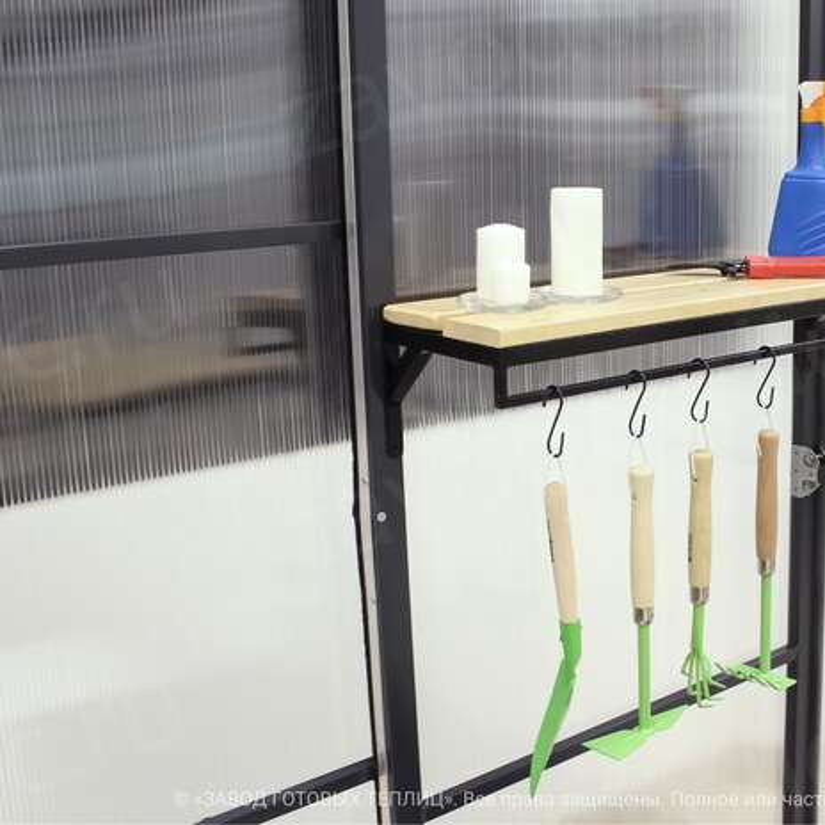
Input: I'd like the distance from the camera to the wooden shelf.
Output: 2.9m
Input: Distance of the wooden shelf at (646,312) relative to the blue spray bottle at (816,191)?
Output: 0.5m
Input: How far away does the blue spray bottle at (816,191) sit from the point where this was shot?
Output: 3.3m
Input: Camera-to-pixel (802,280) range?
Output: 3.2m
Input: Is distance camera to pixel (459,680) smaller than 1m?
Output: no
